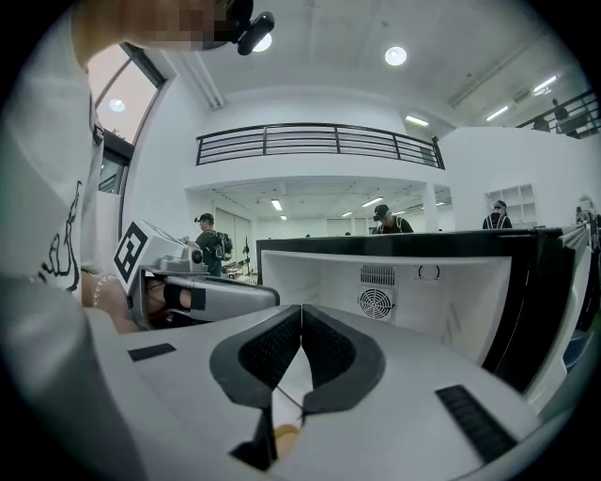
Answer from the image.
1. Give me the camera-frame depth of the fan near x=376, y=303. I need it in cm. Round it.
Its depth is about 31 centimetres.
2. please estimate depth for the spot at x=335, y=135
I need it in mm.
The depth is 2647 millimetres.
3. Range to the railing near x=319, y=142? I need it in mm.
About 2653 millimetres.
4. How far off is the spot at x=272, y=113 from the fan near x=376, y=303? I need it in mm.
Just about 3841 millimetres.
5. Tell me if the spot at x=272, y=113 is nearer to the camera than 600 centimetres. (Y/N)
Y
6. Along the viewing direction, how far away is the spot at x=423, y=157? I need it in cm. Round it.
About 277 centimetres from the camera.
